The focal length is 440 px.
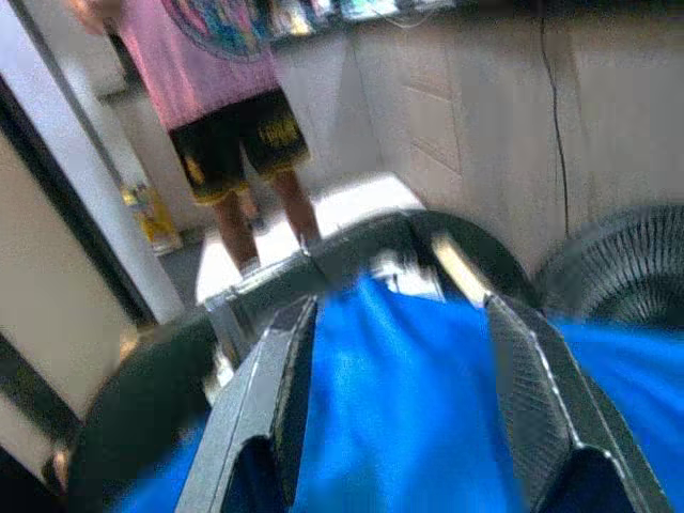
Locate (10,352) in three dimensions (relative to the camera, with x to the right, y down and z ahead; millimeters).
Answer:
(-495, 144, 634)

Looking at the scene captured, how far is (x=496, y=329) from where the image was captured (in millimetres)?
102

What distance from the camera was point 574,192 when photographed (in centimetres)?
83.5

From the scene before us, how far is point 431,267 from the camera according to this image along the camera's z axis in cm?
34.3

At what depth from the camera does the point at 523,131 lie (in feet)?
3.020

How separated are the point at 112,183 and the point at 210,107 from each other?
28.2 centimetres

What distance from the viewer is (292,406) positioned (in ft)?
0.256

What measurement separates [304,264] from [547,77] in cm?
69.0

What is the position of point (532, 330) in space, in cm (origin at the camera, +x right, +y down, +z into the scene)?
(3.7, 1.5, 8.6)

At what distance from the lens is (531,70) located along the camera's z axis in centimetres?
82.8

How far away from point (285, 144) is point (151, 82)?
343 mm

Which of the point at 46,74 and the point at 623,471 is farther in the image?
the point at 46,74

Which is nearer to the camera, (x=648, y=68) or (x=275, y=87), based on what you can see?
(x=648, y=68)

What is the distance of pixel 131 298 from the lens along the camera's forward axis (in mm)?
932

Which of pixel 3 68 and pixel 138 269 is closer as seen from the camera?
pixel 3 68

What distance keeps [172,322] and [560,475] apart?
0.955 ft

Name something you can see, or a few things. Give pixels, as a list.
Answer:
- blue garment (417, 416)

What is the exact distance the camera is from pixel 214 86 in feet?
3.300
